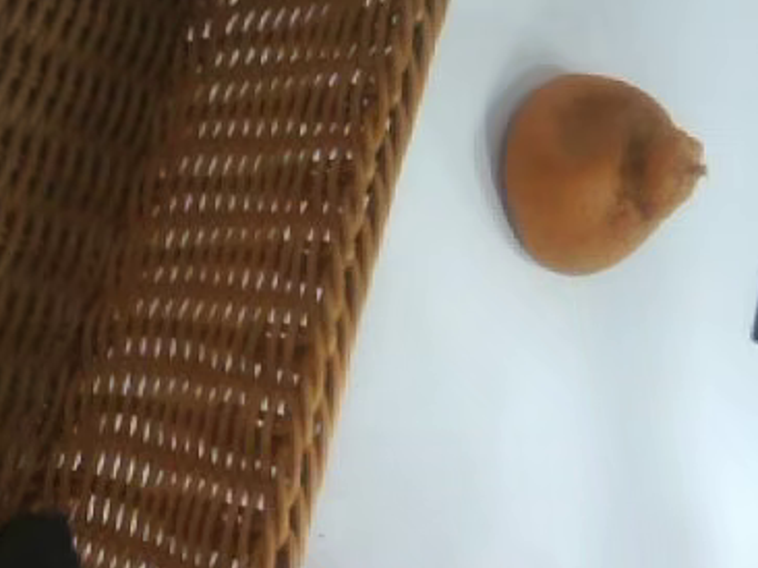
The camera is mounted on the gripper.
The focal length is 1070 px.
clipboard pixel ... not visible
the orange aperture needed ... 8 centimeters
